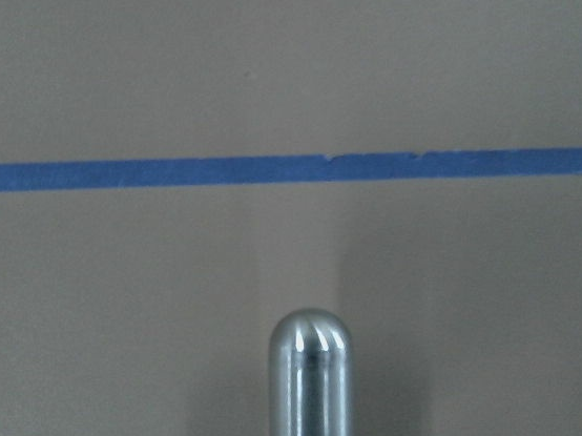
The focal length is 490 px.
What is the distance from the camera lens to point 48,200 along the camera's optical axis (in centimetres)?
18.2

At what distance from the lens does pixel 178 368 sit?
0.180 m

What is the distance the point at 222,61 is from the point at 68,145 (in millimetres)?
67

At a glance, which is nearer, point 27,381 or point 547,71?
point 27,381

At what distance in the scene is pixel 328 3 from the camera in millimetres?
195

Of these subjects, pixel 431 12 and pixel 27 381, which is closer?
pixel 27 381

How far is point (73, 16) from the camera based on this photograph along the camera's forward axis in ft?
0.618

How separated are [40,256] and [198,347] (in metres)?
0.068

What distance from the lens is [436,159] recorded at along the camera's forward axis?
19.2cm

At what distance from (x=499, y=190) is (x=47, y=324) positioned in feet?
0.588

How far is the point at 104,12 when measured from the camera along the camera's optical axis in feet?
0.621

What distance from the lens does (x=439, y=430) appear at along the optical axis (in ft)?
0.600

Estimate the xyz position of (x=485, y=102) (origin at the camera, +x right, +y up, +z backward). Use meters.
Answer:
(0.077, 0.046, -0.196)

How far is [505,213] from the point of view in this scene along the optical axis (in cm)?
19.2

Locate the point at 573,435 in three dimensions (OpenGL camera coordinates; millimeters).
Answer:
(107, -82, -185)

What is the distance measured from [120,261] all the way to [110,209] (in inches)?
0.78

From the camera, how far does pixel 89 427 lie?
6.97 inches

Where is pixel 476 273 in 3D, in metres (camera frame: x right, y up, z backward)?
(0.071, -0.021, -0.188)

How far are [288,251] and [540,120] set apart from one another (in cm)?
11.3

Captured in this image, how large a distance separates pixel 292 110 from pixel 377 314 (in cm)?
8.5
